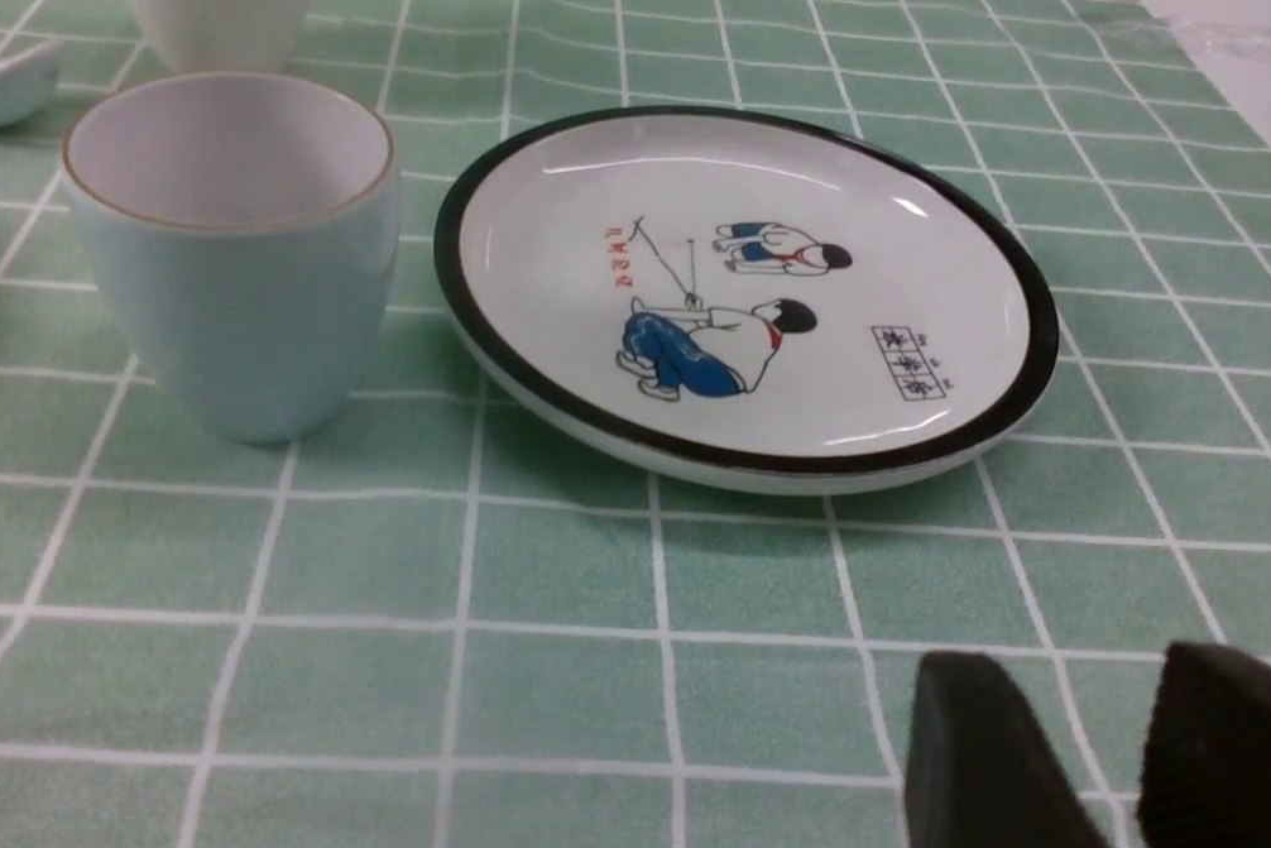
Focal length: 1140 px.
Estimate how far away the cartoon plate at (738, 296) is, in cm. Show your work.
Actual size ≈ 18.4 cm
Edges: (435, 239), (1054, 363)
Apparent size = √((1054 − 435)² + (363 − 239)²) = 631 px
Distance = focal length × actual size ÷ apparent size = 1140 × 18.4 ÷ 631 = 33.2 cm
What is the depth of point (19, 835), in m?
0.217
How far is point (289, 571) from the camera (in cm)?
27.1
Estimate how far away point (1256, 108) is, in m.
0.542
